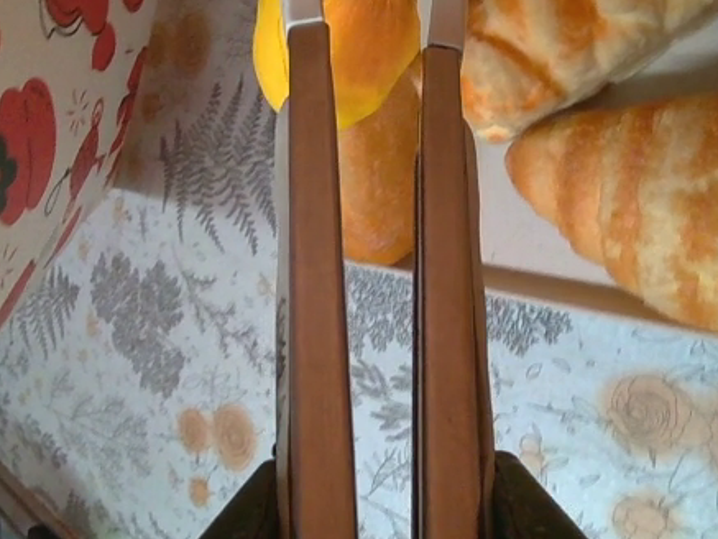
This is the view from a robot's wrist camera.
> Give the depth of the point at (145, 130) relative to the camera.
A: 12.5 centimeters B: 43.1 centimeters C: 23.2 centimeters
B
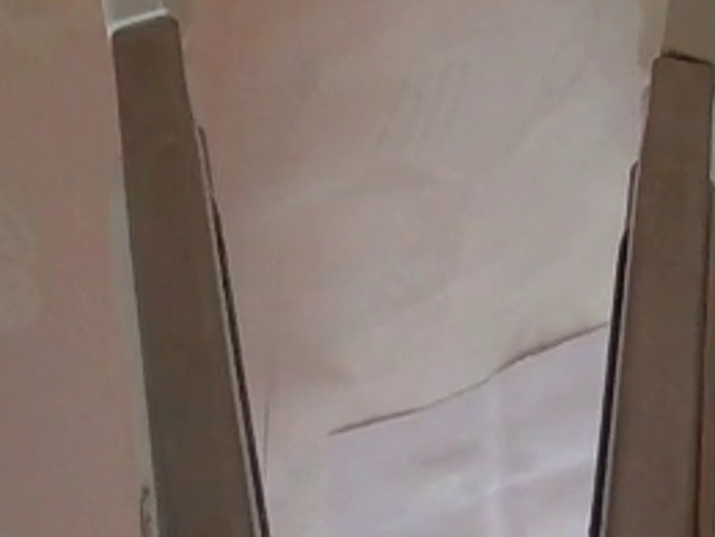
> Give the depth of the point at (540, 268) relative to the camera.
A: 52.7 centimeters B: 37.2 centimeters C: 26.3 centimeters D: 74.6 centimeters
C
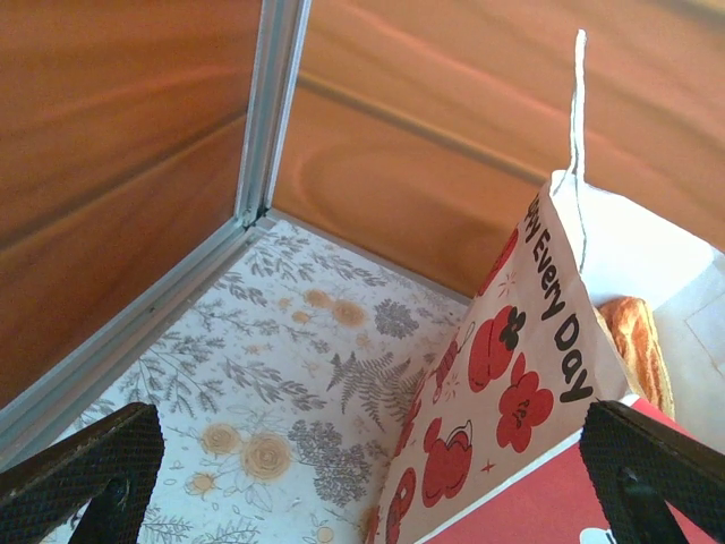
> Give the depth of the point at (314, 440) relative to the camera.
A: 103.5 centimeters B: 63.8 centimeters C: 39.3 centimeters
C
